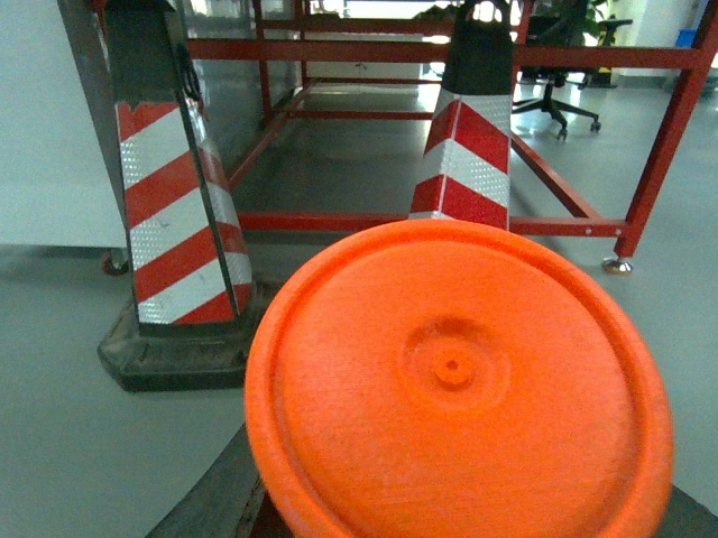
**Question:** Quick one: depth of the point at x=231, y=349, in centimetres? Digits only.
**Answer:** 89.0

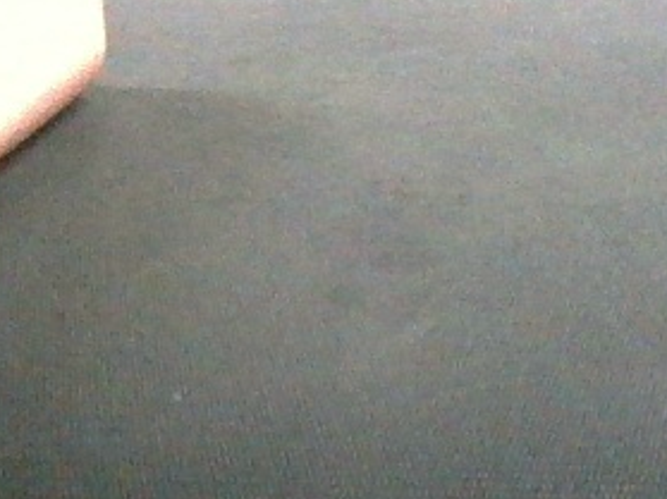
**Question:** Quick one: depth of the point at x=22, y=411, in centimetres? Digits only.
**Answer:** 23.9

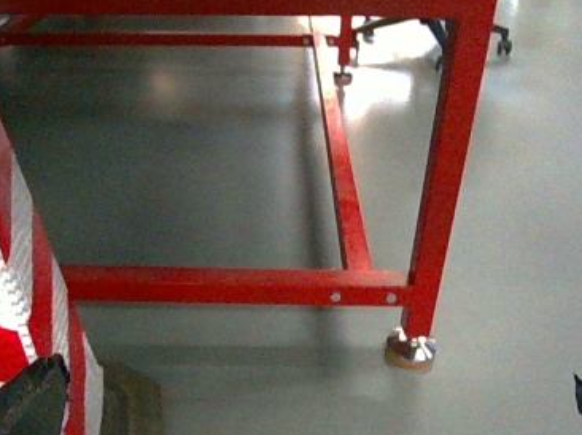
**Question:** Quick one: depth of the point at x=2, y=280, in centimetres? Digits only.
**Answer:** 55.4

